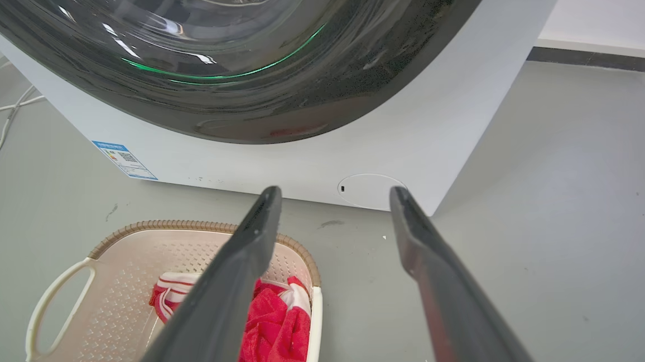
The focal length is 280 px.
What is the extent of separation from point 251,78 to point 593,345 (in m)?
0.590

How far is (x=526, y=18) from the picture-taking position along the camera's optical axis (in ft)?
0.684

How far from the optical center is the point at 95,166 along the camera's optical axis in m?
0.651

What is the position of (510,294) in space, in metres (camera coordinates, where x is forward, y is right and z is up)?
(0.420, 0.296, -0.180)

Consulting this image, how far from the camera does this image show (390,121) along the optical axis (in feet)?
1.054

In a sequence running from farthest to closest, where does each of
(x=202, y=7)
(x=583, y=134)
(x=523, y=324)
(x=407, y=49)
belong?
(x=583, y=134) > (x=523, y=324) > (x=202, y=7) > (x=407, y=49)

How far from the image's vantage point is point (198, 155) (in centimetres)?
46.6

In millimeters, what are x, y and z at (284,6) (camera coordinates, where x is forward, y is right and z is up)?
(249, -35, 159)

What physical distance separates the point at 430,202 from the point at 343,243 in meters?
0.165

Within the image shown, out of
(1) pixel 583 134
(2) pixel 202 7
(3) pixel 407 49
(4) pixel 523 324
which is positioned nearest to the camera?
(3) pixel 407 49

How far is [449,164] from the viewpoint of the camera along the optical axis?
1.189ft

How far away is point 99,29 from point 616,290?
0.799 metres

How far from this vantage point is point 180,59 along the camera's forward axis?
1.006 ft

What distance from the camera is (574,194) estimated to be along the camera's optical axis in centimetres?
51.7

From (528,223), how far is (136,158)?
73.5cm

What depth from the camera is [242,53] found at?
0.285 metres

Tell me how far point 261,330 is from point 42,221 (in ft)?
1.855

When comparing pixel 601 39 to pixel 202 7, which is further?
pixel 601 39

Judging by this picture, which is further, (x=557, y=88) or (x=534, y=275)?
(x=557, y=88)

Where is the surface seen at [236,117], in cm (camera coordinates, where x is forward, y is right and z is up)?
(32.3, -10.1, 7.5)

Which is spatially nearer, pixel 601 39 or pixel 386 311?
pixel 386 311

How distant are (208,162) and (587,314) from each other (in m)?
0.655

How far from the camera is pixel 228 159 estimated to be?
457 millimetres
